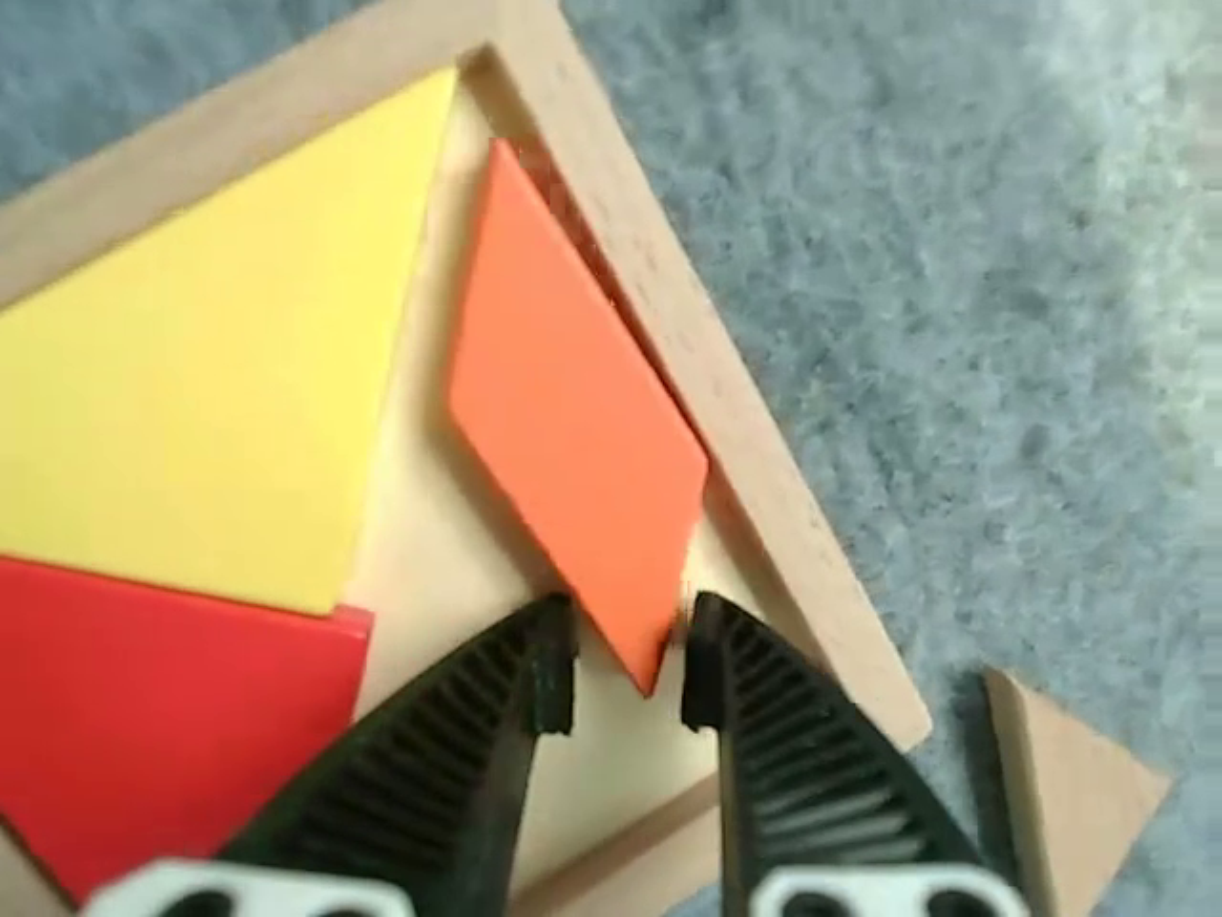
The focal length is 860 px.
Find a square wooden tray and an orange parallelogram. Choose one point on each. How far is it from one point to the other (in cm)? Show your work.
Square wooden tray: at (659, 308), depth ≈ 11.3 cm
Orange parallelogram: at (564, 409), depth ≈ 11.1 cm
Difference across the image ≈ 1.8 cm
Depth difference = 11.3 - 11.1 = 0.2 cm
Total distance = √(difference across the image² + depth difference²) = √(1.8² + 0.2²) = 1.8 cm
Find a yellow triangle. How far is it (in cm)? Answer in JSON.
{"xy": [212, 402], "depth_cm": 10.2}
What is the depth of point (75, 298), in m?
0.098
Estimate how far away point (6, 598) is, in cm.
10.1
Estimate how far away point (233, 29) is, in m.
0.106
